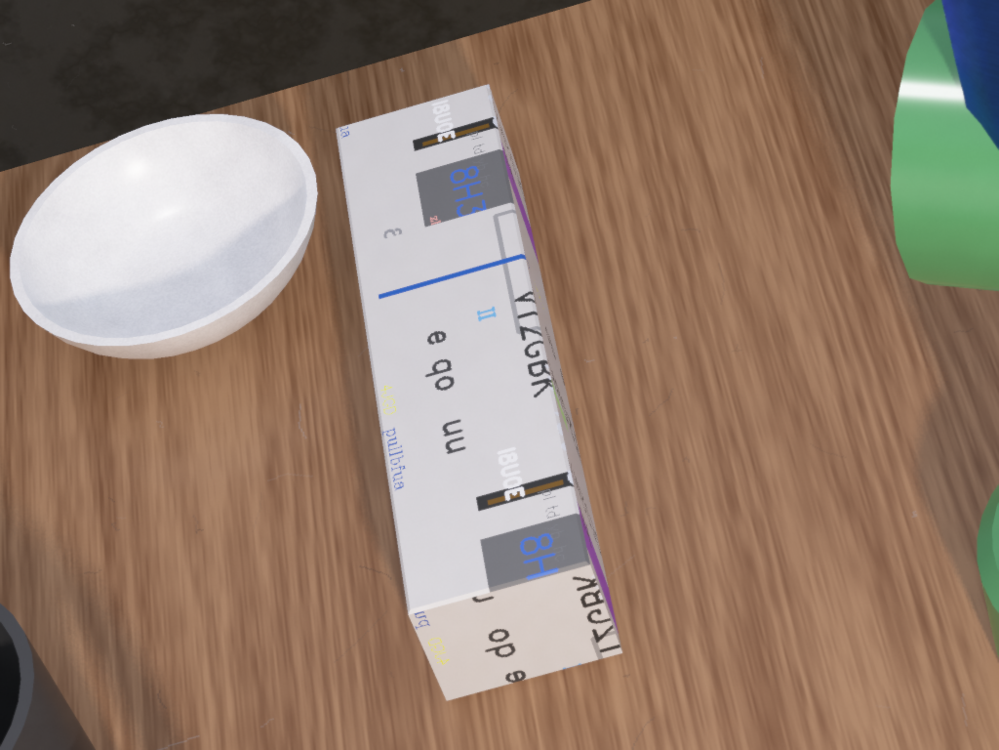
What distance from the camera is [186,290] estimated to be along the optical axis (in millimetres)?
830

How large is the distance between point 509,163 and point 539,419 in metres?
0.111

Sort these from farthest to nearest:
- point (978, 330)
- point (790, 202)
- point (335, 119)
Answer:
point (335, 119) > point (790, 202) > point (978, 330)

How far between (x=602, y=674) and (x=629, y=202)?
164 millimetres

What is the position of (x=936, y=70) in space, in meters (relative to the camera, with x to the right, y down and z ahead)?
(0.083, -0.058, 0.552)

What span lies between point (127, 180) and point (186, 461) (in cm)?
10.4

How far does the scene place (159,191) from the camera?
0.852 meters

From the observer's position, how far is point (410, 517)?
0.705 meters

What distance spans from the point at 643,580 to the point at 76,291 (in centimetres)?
20.8

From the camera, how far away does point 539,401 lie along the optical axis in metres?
0.720

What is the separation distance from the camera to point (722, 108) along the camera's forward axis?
831mm

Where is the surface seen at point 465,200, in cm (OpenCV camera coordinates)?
(-0.9, -4.7, 77.7)

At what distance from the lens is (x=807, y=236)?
0.787 meters

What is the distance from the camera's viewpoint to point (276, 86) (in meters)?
1.228

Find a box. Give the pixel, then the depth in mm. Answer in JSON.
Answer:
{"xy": [471, 400], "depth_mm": 726}

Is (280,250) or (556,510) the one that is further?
(280,250)

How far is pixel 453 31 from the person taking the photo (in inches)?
48.04

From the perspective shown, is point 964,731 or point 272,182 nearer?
point 964,731
